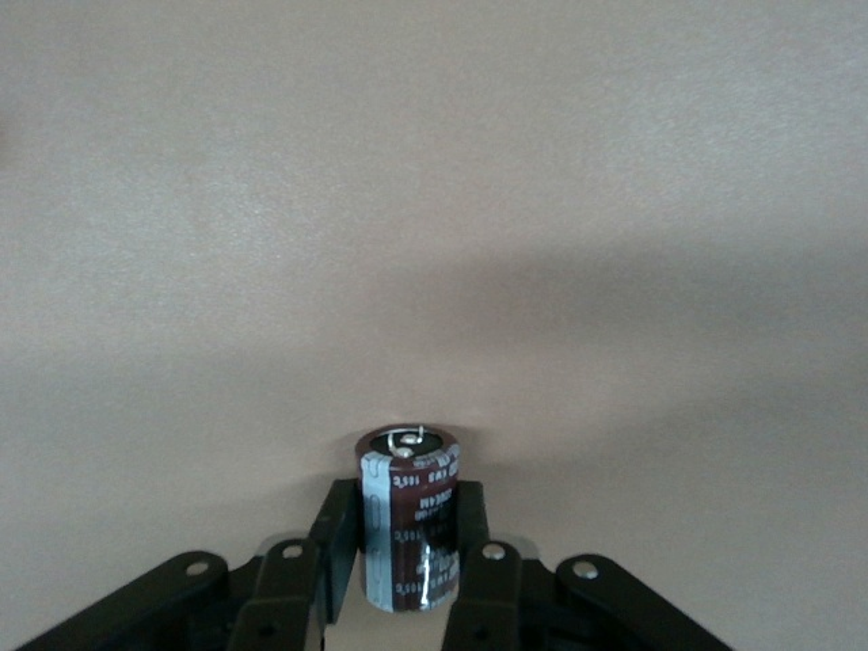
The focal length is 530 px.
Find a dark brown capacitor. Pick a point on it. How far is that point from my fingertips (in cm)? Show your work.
Where the fingertips would meet: at (405, 530), depth ≈ 16.4 cm
Dark brown capacitor: at (407, 517), depth ≈ 14.3 cm
Forward = object depth − fingertip depth = 14.3 − 16.4 = -2.1 cm
Right of the fingertips ≈ 0.2 cm
Down from the fingertips ≈ -1.1 cm
Total distance = √(forward² + right² + down²) = √((-2.1)² + 0.2² + (-1.1)²) = 2.4 cm
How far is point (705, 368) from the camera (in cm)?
16.7
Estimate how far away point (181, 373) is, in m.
0.17
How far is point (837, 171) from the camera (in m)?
0.16
